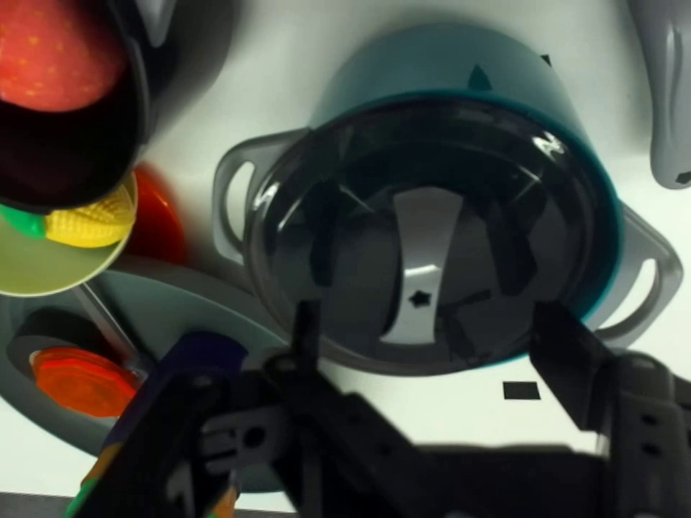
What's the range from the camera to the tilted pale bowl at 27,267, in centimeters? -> 21.4 cm
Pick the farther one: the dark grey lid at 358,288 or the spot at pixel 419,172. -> The dark grey lid at 358,288
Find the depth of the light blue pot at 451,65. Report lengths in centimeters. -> 15.2 cm
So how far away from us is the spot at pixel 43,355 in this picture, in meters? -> 0.314 m
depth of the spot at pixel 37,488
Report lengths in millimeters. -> 532 mm
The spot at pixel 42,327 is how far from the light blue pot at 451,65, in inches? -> 11.3 in
